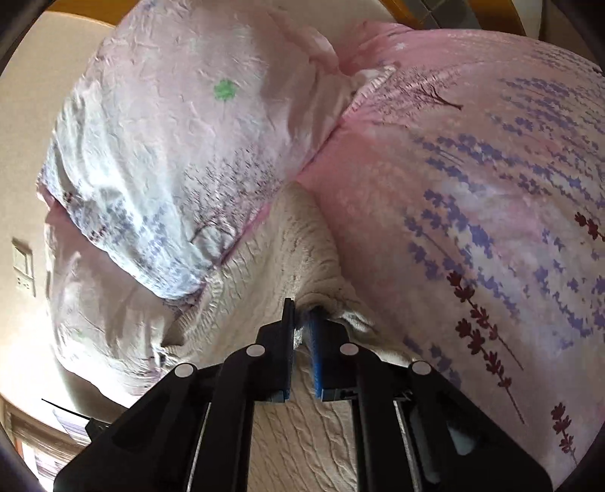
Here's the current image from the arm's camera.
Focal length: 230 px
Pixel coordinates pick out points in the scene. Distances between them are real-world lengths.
As the crow flies, the spot at pixel column 283, row 123 to the spot at pixel column 328, row 64 is 13.2 centimeters.
In the depth comparison of the spot at pixel column 341, row 318 and the spot at pixel column 139, row 174, the closer one is the spot at pixel column 341, row 318.
The depth of the spot at pixel column 328, row 64 is 23.7 centimeters.
In camera coordinates, the spot at pixel column 483, row 136 has a depth of 11.2 centimeters.
Of the spot at pixel column 283, row 123 and the spot at pixel column 472, row 87, the shallower in depth is the spot at pixel column 472, row 87.
The photo places the spot at pixel column 371, row 205 at a depth of 17.0 centimeters.
